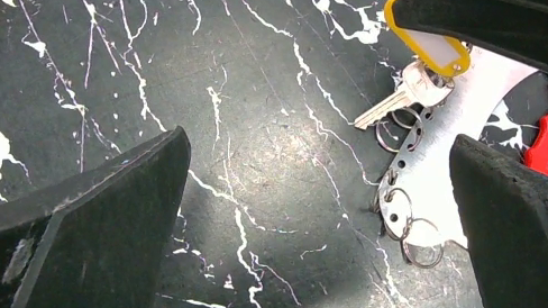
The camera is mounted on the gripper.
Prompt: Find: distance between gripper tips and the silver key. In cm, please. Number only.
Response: 8

